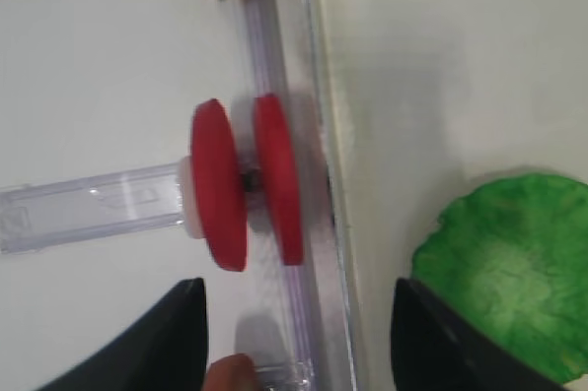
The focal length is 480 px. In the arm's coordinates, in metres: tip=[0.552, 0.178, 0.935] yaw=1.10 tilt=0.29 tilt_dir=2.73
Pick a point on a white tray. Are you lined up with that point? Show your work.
White tray: at (465, 77)
Spot straight below the gripper: (300, 239)
Gap right in the image ≈ 0.089 m
Gap up in the image ≈ 0.074 m
Image right, in the arm's axes = (cos(yaw), sin(yaw)) = (cos(1.10), sin(1.10)) = (0.454, 0.891)
Image up, in the arm's axes = (-sin(yaw), cos(yaw)) = (-0.891, 0.454)
Move = gap right × image right + gap up × image up = 0.089 × (0.454, 0.891) + 0.074 × (-0.891, 0.454) = (-0.026, 0.113) m
Goal = tip + move = (0.552, 0.178) + (-0.026, 0.113) = (0.526, 0.291) m
Distance to move = √((-0.026)² + 0.113²) = 0.116 m
Lined up (within 0.02 m)? 0.116 ≥ 0.02, so no
